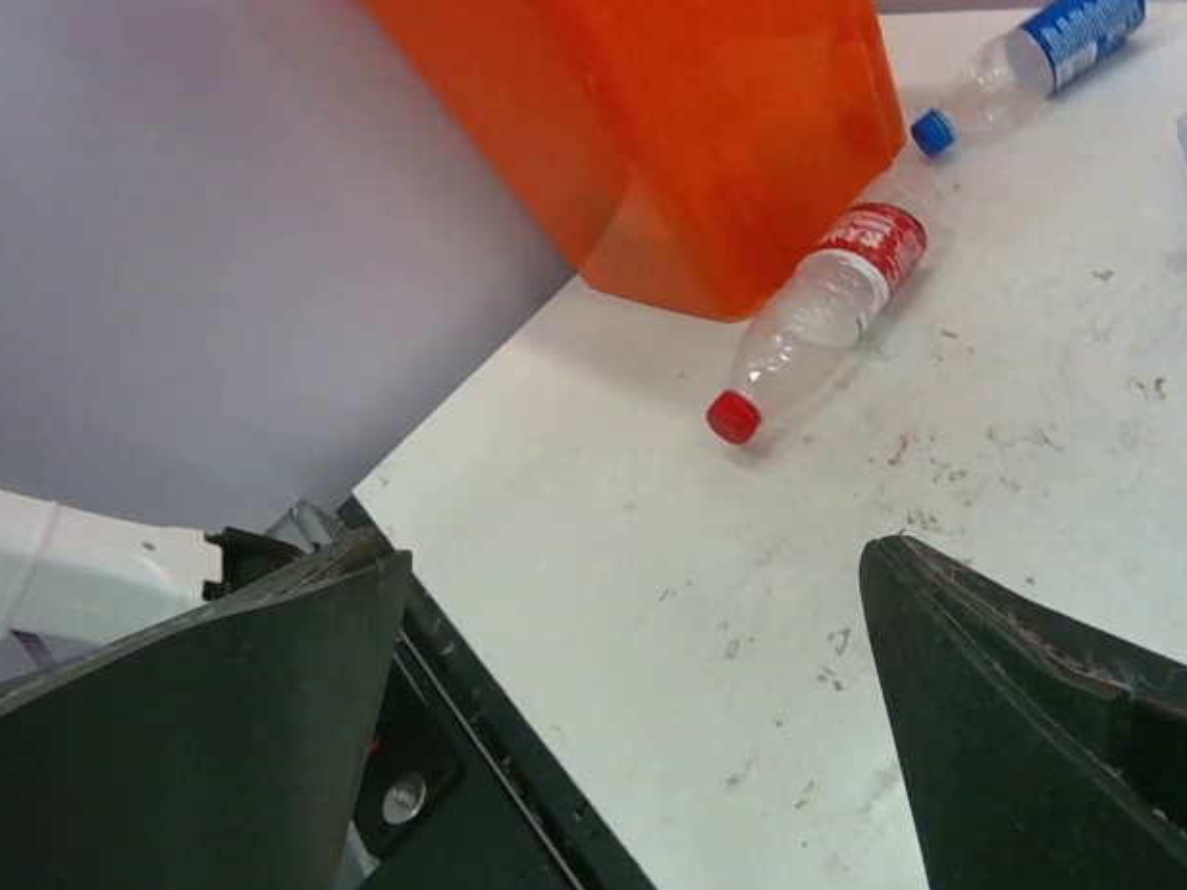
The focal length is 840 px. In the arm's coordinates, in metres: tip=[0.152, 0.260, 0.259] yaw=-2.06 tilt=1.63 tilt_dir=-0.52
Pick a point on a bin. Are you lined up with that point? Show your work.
Bin: at (704, 120)
Spot straight below the gripper: below the image
Offset right in the image ≈ -0.022 m
Offset up in the image ≈ 0.428 m
Image right, in the arm's axes = (cos(yaw), sin(yaw)) = (cos(-2.06), sin(-2.06)) = (-0.470, -0.883)
Image up, in the arm's axes = (-sin(yaw), cos(yaw)) = (0.883, -0.470)
Move = offset right · image right + offset up · image up = -0.022 · (-0.470, -0.883) + 0.428 · (0.883, -0.470) = (0.388, -0.182) m
Goal = tip + move = (0.152, 0.260) + (0.388, -0.182) = (0.540, 0.078) m
Distance to move = √(0.388² + (-0.182)²) = 0.429 m
Lined up (within 0.02 m)? 0.429 ≥ 0.02, so no
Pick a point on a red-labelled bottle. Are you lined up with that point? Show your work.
Red-labelled bottle: at (821, 303)
Spot straight below the gripper: below the image
Offset right in the image ≈ 0.005 m
Offset up in the image ≈ 0.342 m
Image right, in the arm's axes = (cos(yaw), sin(yaw)) = (cos(-2.06), sin(-2.06)) = (-0.470, -0.883)
Image up, in the arm's axes = (-sin(yaw), cos(yaw)) = (0.883, -0.470)
Move = offset right · image right + offset up · image up = 0.005 · (-0.470, -0.883) + 0.342 · (0.883, -0.470) = (0.300, -0.165) m
Goal = tip + move = (0.152, 0.260) + (0.300, -0.165) = (0.452, 0.095) m
Distance to move = √(0.300² + (-0.165)²) = 0.342 m
Lined up (within 0.02 m)? 0.342 ≥ 0.02, so no
